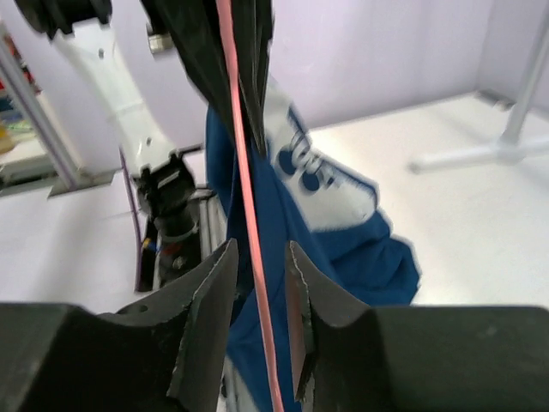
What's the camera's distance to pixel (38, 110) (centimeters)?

Roughly 67.6 cm.

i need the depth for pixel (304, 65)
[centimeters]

77.1 cm or so.

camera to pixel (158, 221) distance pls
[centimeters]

Close to 53.3 cm.

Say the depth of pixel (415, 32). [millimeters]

775 mm from the camera.

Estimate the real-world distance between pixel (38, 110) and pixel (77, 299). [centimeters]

roughly 42.0 cm

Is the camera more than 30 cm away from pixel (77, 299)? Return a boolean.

true

